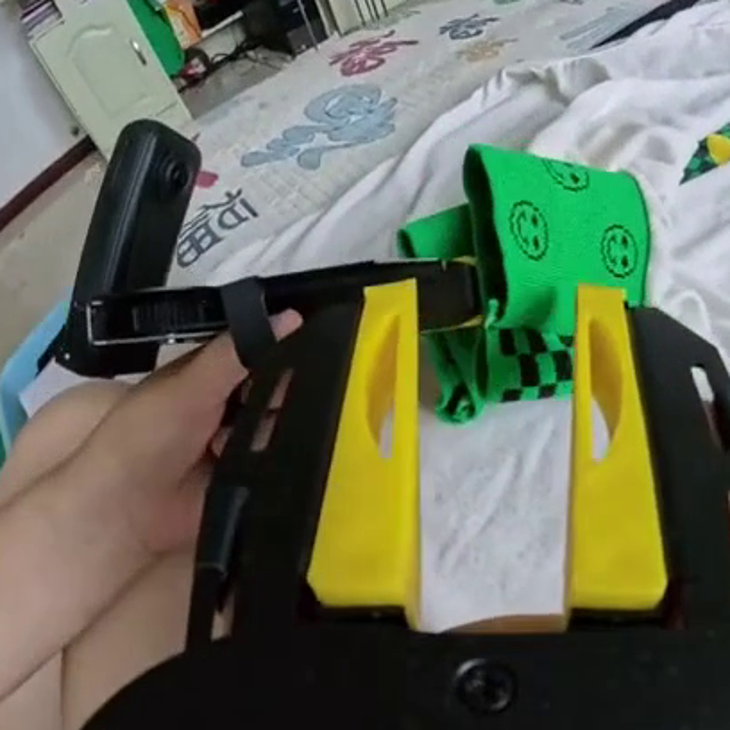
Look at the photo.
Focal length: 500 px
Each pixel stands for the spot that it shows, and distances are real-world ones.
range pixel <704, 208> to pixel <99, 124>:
2.781 metres.
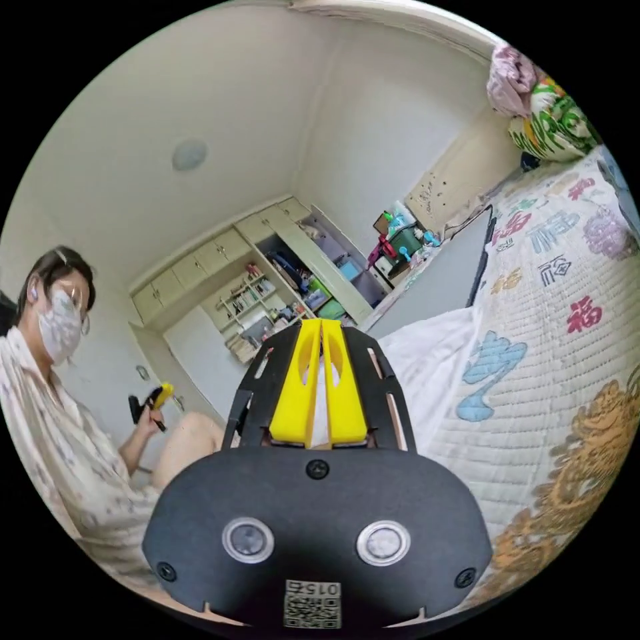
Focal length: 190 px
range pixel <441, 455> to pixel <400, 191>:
3.205 metres.
